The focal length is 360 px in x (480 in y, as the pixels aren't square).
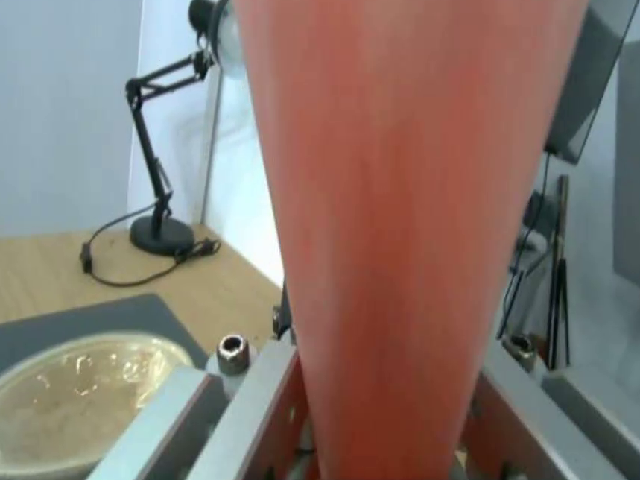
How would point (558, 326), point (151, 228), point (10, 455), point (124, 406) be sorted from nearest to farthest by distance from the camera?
point (10, 455)
point (124, 406)
point (151, 228)
point (558, 326)

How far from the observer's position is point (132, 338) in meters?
0.449

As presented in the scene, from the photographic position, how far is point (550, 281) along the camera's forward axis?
6.880 ft

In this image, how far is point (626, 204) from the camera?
138.9 centimetres

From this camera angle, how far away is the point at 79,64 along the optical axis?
1081 millimetres

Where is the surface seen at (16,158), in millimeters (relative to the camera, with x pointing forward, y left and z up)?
(1028, 872, 176)

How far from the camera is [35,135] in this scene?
1.047 m

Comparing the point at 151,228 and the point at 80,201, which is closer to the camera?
the point at 151,228

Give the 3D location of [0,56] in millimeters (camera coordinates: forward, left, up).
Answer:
(939, 836, 360)

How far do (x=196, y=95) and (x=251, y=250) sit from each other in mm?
356

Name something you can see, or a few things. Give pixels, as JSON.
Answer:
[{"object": "red cup wall", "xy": [406, 200]}]

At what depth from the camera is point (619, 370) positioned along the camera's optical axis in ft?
6.854

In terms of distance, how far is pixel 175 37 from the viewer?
1042 millimetres

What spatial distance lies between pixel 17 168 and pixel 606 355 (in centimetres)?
287.5

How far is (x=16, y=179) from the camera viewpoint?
3.423 ft

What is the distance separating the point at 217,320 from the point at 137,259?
0.246 metres

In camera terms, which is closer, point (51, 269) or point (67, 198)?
point (51, 269)

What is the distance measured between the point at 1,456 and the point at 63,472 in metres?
0.056
